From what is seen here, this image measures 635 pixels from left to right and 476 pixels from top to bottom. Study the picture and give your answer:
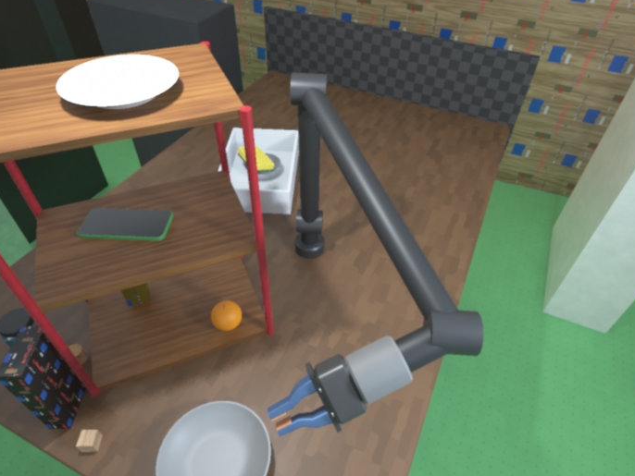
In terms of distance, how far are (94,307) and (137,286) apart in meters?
0.11

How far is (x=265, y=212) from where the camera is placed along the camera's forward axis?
45.61 inches

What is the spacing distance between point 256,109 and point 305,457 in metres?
1.20

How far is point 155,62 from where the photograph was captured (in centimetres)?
59.5

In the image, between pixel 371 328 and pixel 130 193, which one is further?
pixel 371 328

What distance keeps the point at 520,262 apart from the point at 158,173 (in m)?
1.90

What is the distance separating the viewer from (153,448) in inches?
28.80

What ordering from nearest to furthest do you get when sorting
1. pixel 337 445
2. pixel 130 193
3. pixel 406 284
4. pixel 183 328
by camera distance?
pixel 406 284, pixel 337 445, pixel 130 193, pixel 183 328

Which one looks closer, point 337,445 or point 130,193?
point 337,445

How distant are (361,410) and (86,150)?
2.51 m

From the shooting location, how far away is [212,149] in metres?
1.37

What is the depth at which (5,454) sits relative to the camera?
1.59 m

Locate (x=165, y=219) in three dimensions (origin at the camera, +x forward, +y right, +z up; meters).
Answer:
(0.745, -0.261, 0.032)

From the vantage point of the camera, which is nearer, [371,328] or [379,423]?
[379,423]

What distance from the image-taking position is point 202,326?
2.922 ft

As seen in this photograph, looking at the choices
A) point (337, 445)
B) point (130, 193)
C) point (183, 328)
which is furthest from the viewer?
point (183, 328)

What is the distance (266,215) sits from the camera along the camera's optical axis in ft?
3.78

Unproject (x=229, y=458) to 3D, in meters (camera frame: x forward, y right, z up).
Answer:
(0.718, -0.146, -0.366)

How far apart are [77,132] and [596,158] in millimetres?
2257

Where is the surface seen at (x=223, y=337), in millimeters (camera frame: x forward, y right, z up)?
(873, -189, -201)

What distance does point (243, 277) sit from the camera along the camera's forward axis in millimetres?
985

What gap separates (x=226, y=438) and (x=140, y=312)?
1.093 ft

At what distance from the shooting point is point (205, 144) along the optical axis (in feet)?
4.56
